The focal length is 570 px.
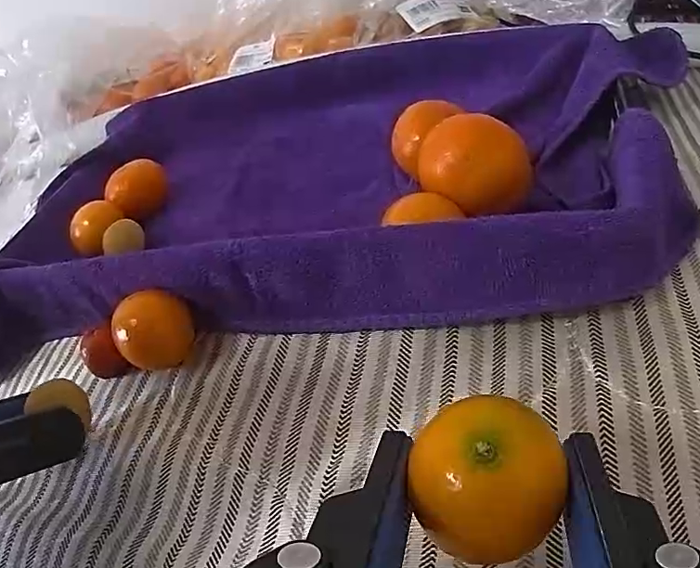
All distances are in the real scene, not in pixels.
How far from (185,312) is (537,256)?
5.25 inches

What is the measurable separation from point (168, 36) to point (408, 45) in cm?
33.1

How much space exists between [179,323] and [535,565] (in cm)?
15.3

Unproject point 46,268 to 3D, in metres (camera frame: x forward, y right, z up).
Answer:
(0.251, -0.149, 0.008)

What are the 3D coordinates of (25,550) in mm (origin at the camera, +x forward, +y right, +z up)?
(172, -127, -94)

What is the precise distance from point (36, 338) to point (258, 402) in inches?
6.41

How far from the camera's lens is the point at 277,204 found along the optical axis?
0.29 m

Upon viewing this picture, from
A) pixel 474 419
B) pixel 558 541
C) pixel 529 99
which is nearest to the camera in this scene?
pixel 474 419

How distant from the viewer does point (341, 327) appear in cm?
20.4

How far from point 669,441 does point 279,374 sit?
0.13m

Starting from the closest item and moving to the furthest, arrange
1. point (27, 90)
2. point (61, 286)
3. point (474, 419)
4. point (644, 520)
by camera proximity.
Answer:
point (644, 520), point (474, 419), point (61, 286), point (27, 90)

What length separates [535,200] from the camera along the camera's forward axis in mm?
215

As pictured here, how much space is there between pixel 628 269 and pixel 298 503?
0.12 meters

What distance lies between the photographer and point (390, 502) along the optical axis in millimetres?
96

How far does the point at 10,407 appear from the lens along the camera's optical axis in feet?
0.62

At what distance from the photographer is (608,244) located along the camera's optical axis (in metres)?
0.16

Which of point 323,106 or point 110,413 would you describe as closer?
point 110,413

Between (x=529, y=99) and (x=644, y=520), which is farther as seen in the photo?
(x=529, y=99)

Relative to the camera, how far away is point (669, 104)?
0.27 metres

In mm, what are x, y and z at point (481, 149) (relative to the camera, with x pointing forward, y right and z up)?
(194, 45, 48)

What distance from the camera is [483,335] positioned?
185 millimetres

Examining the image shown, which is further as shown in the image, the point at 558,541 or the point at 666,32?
the point at 666,32

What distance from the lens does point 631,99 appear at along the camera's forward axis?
8.78 inches
